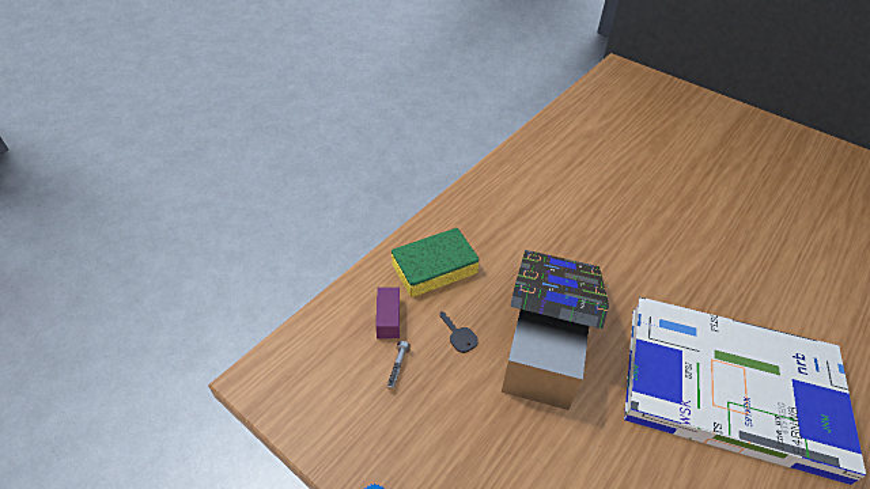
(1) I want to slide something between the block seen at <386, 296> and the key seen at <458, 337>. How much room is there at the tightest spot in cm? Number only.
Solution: 4.5
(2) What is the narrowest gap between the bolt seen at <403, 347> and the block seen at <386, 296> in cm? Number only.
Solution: 1.0
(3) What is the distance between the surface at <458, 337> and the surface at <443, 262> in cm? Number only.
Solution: 9.0
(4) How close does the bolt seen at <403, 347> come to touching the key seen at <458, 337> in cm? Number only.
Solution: 4.3
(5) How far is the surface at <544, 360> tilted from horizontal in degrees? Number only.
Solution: 1
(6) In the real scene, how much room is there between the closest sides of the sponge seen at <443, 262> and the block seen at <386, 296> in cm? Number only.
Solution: 1.2
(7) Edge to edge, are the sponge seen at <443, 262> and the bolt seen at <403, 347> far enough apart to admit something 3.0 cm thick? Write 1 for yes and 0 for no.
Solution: 1
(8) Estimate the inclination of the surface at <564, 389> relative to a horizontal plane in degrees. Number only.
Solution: 90
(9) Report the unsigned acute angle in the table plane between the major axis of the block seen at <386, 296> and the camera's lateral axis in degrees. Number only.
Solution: 88
